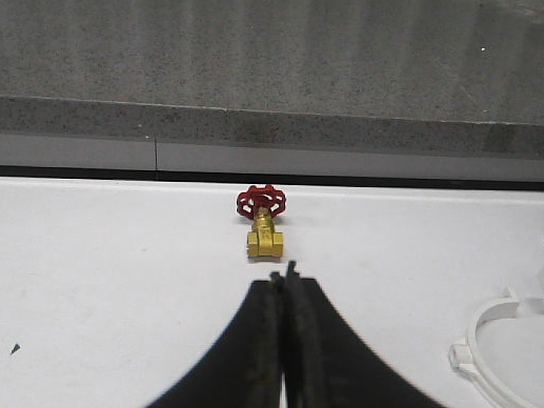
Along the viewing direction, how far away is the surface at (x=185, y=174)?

The surface at (x=185, y=174) sits about 60.0cm away.

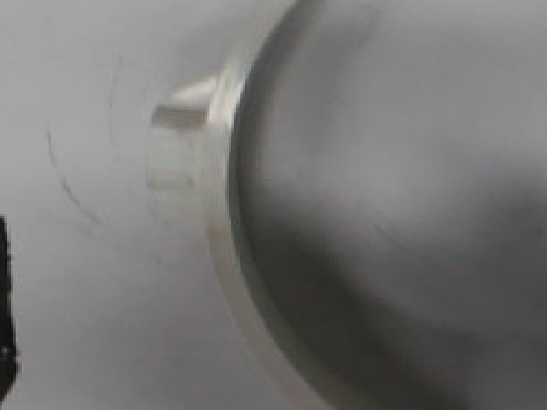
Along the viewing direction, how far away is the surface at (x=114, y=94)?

The surface at (x=114, y=94) sits about 20.5cm away.

